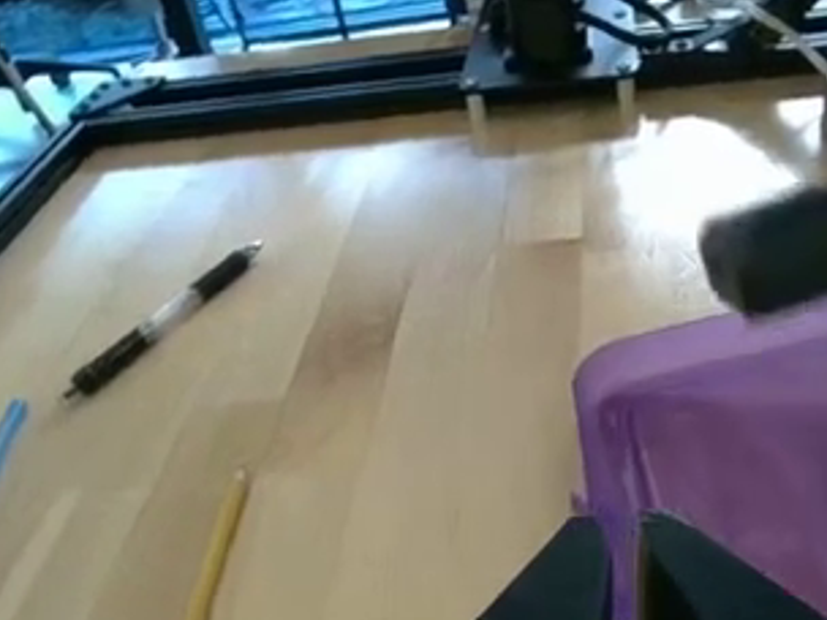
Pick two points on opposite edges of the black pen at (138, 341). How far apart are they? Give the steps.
Physical size ~ 13.8 cm
Edge pixels: (65, 397), (260, 249)
Size in pixels = sqrt((260 - 65)**2 + (397 - 249)**2) = 245 px
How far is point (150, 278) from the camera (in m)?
0.524
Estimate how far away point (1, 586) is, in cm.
35.6
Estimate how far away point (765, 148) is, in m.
0.543
